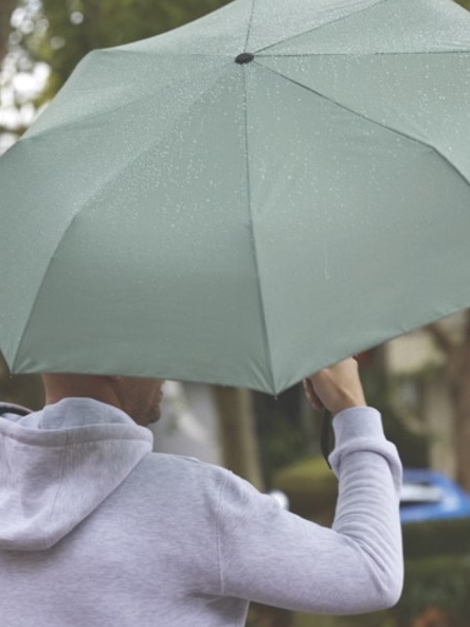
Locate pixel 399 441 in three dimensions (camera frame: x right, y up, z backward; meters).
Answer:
(3.01, -2.33, -30.45)

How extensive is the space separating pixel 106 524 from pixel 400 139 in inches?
29.4

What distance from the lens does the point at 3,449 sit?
7.72 feet

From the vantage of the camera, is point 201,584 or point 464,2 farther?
point 464,2

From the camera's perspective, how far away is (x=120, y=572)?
2.24 m

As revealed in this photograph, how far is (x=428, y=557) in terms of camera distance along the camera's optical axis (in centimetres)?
1675

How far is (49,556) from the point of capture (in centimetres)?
227

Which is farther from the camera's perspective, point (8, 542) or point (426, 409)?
point (426, 409)

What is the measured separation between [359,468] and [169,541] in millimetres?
310

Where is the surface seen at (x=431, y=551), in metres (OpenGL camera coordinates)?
(2.05, -2.48, -17.36)

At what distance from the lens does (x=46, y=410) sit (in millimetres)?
2323

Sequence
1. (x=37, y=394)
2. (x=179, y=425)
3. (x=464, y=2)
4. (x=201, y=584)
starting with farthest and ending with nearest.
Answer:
1. (x=179, y=425)
2. (x=37, y=394)
3. (x=464, y=2)
4. (x=201, y=584)

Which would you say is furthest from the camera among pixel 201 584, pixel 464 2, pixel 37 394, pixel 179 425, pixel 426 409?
pixel 426 409

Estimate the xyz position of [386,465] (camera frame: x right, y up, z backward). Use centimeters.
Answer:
(22, -22, -238)

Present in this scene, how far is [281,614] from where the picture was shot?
15.4 meters

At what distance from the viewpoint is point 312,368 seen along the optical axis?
7.51ft

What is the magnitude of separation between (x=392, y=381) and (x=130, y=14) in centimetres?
1721

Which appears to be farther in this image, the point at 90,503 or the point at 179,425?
the point at 179,425

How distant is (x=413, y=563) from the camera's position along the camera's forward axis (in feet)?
48.7

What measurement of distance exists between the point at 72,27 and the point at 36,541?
42.3 ft

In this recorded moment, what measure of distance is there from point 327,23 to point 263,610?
13.1 m

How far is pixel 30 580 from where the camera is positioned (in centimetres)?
229

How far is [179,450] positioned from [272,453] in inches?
389
